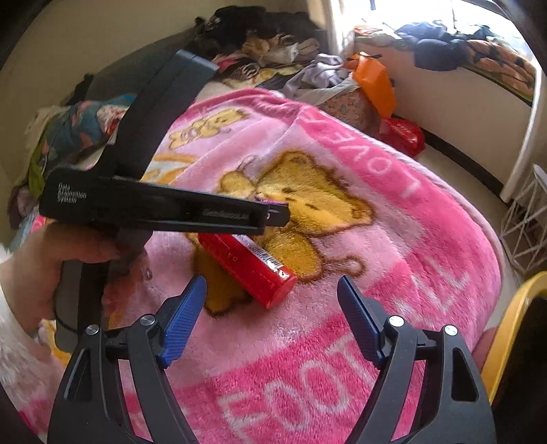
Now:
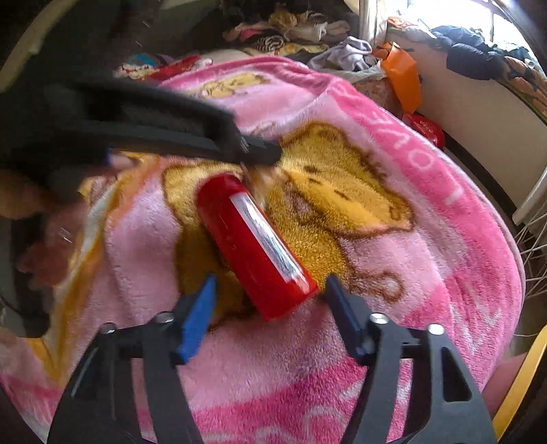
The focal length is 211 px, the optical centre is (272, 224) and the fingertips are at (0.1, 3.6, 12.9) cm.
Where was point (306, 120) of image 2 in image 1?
[281, 150]
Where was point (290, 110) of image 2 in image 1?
[268, 142]
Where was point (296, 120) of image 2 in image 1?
[273, 151]
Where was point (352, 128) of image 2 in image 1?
[318, 151]
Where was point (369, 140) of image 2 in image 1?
[332, 159]
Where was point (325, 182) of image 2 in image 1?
[299, 199]
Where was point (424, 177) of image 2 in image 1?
[382, 179]
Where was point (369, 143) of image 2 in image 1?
[332, 161]
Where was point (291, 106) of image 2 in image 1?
[269, 138]
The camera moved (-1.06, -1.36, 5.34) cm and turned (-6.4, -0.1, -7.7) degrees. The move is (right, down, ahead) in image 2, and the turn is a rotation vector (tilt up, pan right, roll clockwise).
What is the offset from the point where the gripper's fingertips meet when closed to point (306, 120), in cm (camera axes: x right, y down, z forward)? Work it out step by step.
Same point in image 1: (281, 150)
Lens distortion: too large to triangulate
Depth by eye: about 21.2 cm
Right of the camera: about 3.8 cm
Down from the camera: about -11.7 cm
Offset = (right, down, depth) - fingertips = (3.8, -11.7, 21.2) - (0.1, 3.6, 12.9) = (3.7, -15.3, 8.3) cm
Between the fingers? no
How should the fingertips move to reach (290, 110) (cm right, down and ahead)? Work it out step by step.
Same point in image 1: (268, 142)
Lens distortion: too large to triangulate
Depth by eye: about 23.9 cm
Right of the camera: about 2.3 cm
Down from the camera: about -14.6 cm
Offset = (right, down, depth) - fingertips = (2.3, -14.6, 23.9) - (0.1, 3.6, 12.9) = (2.2, -18.2, 11.0) cm
Between the fingers? no
